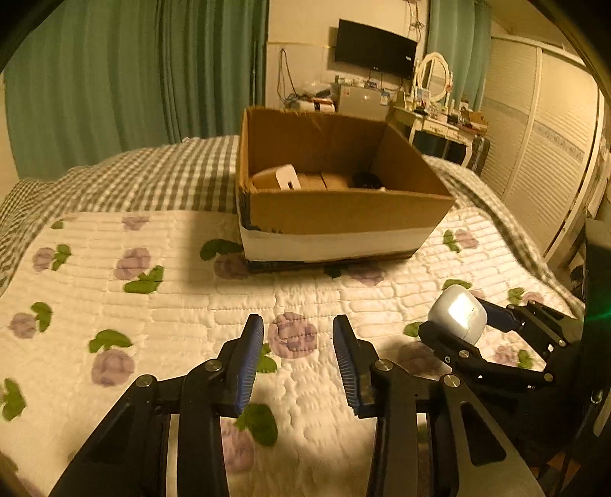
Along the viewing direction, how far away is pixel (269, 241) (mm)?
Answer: 202 mm
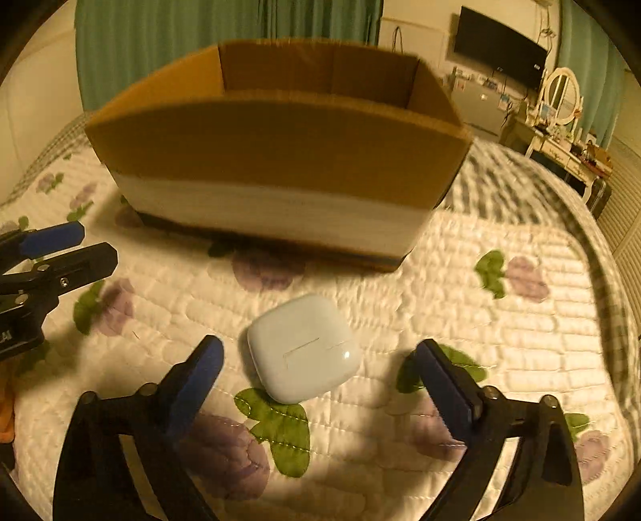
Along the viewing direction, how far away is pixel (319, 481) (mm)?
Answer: 79 mm
